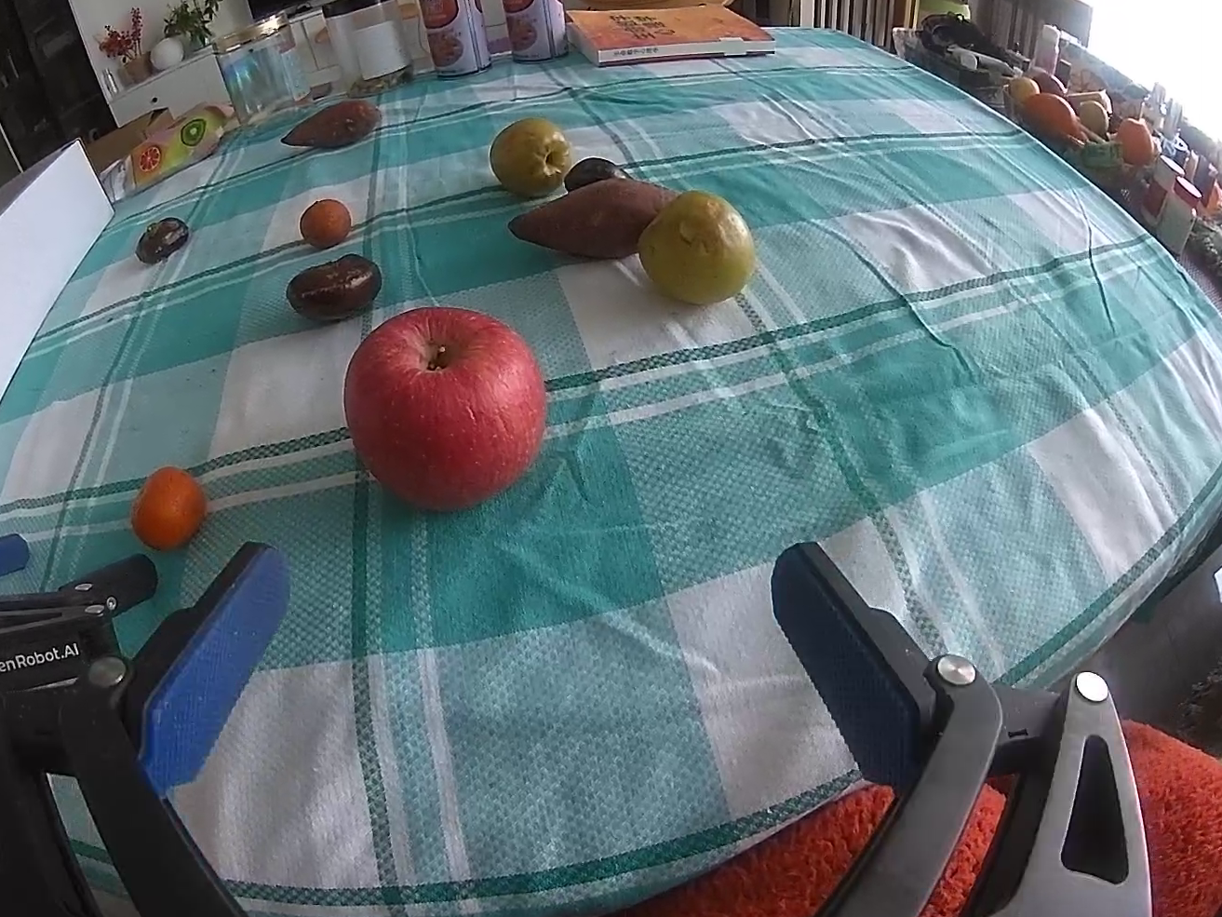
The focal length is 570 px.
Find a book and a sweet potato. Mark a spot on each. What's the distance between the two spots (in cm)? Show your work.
Book: pixel (668, 33), depth: about 52.0 cm
Sweet potato: pixel (594, 217), depth: about 26.8 cm
Difference in the image plane: about 31.8 cm
Depth difference = 52.0 - 26.8 = 25.2 cm
Straight-line distance = sqrt(difference in the image plane^2 + depth difference^2) = sqrt(31.8^2 + 25.2^2) = 40.6 cm
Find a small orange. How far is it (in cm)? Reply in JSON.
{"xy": [167, 507], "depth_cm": 18.7}
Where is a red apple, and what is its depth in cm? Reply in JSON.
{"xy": [445, 408], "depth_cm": 16.5}
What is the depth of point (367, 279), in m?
0.271
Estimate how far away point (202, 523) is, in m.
0.205
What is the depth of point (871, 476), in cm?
18.0
